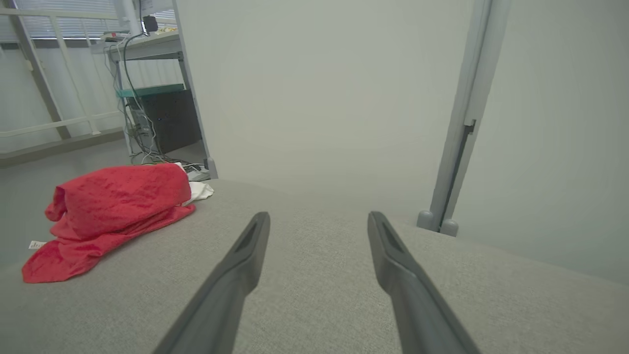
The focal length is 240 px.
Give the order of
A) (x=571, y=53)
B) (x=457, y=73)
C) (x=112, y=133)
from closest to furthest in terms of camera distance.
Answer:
1. (x=571, y=53)
2. (x=457, y=73)
3. (x=112, y=133)

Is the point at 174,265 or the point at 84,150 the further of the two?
the point at 84,150

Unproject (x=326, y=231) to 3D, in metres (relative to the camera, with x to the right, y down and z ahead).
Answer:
(0.020, 0.056, 0.398)

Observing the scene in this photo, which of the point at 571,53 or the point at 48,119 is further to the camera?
the point at 48,119

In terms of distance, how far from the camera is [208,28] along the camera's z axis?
0.839 metres

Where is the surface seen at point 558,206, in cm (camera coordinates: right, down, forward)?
(53.0, 2.0, 50.5)

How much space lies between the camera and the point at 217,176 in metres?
1.176

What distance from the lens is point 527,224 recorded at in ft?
1.820

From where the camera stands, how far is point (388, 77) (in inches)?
23.76

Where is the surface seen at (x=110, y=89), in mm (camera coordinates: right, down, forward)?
(-2062, -1100, 2399)

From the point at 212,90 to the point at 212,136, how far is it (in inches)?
8.10

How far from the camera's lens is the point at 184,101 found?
213.7cm

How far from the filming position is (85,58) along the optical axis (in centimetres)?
217.1

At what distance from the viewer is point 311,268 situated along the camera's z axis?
0.317 metres

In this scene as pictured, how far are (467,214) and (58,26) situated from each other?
3.096m

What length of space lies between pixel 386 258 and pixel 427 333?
0.026m

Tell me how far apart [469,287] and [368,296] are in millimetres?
125

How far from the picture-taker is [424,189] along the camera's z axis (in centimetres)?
67.4

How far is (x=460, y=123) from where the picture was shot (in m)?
0.561

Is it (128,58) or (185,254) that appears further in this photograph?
(128,58)

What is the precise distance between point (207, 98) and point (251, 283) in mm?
1090

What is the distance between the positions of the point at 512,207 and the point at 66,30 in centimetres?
324.8

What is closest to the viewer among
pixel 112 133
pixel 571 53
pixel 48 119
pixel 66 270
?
pixel 66 270
